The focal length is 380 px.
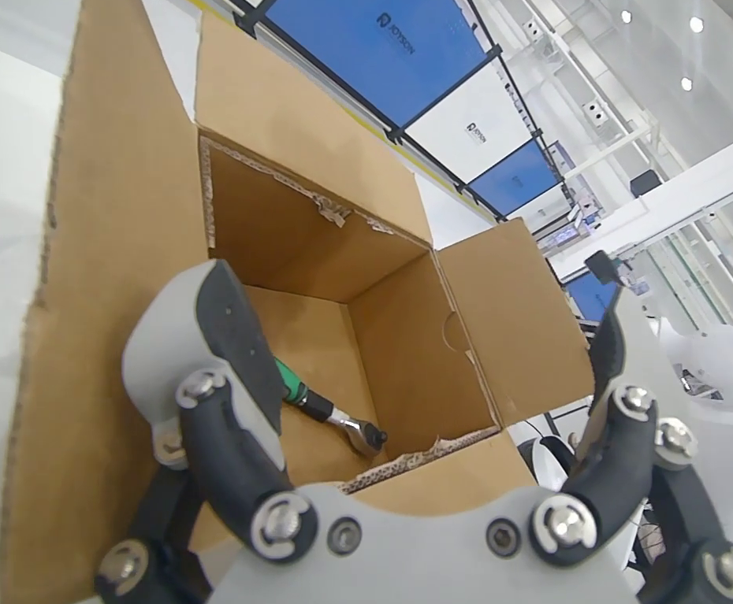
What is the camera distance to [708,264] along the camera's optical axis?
548.0 cm

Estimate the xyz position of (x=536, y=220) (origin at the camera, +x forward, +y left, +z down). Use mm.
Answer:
(5236, -2509, -1196)

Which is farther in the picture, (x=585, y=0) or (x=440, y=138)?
(x=585, y=0)

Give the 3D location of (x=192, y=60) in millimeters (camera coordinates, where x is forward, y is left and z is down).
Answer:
(1638, 764, -1052)

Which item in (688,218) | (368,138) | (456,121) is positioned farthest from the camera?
(688,218)

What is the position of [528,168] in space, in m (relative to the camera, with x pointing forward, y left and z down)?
(4.115, -1.895, -1.576)

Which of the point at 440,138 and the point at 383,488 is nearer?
the point at 383,488

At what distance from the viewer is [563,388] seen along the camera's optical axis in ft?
1.142

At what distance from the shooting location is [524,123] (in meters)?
3.433

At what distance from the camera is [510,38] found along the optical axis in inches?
215.02

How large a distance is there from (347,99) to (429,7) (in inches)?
34.01

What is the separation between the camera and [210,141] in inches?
10.20

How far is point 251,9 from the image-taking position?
80.89 inches

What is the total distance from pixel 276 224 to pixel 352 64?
2686 millimetres

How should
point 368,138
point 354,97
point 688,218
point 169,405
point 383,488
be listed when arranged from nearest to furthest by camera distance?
point 169,405 < point 383,488 < point 368,138 < point 354,97 < point 688,218

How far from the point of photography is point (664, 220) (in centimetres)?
491.0

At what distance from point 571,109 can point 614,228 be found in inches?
83.16

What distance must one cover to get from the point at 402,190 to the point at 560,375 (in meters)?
0.280

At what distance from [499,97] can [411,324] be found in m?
3.381

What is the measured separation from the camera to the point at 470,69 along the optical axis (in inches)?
108.29

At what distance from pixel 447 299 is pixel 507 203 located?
4853 millimetres

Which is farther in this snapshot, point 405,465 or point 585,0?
point 585,0

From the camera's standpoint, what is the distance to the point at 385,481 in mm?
233
